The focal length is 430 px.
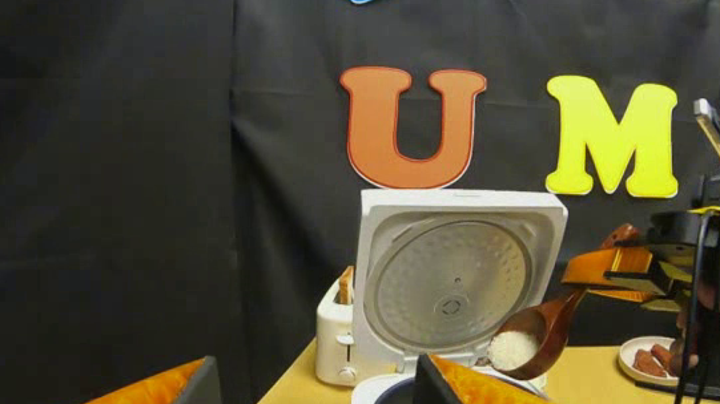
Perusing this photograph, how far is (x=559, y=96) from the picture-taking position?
84.5cm

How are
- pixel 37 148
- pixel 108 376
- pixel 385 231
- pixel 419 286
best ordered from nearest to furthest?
pixel 385 231, pixel 419 286, pixel 37 148, pixel 108 376

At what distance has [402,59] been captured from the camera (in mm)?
890

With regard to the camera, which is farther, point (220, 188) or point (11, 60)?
point (220, 188)

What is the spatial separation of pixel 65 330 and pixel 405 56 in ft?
3.060

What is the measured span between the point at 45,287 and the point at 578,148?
1093mm

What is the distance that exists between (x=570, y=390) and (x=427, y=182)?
0.565m

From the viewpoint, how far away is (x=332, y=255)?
3.114 feet

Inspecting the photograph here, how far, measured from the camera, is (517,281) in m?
0.468

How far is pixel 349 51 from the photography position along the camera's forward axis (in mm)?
901

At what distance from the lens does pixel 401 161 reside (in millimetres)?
916

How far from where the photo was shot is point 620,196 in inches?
33.25

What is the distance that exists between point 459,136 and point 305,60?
0.396 m

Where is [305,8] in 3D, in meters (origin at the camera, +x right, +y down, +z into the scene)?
(-0.123, -0.514, 0.896)

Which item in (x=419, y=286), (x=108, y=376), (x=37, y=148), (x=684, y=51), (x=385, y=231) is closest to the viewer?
(x=385, y=231)

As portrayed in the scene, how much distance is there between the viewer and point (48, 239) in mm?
561

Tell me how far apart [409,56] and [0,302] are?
970 mm

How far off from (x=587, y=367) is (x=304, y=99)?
0.884 metres

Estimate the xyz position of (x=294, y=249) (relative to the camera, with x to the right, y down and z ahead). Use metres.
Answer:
(-0.152, 0.127, 0.986)

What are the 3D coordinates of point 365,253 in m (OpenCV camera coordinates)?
(0.006, 0.058, 0.423)

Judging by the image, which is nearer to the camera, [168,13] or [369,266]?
[369,266]

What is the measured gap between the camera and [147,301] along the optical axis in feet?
2.460

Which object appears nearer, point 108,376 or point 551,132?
point 108,376
